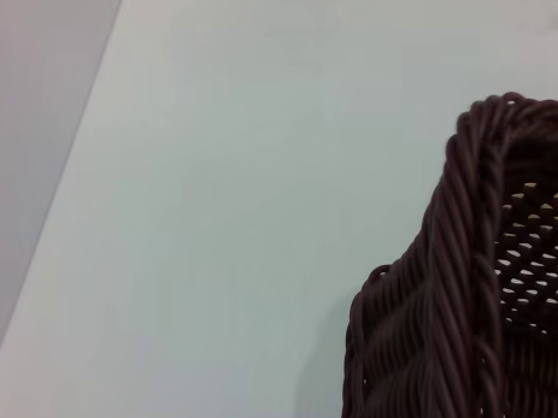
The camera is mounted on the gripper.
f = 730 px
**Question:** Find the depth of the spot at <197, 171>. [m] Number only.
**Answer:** 0.527

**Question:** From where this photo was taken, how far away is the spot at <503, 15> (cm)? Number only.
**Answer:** 53.5

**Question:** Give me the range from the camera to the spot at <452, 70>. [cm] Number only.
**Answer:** 52.7

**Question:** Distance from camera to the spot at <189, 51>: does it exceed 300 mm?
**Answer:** yes

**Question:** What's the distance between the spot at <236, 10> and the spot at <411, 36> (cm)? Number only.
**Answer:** 14.5

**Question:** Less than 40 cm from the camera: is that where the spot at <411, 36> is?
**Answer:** no

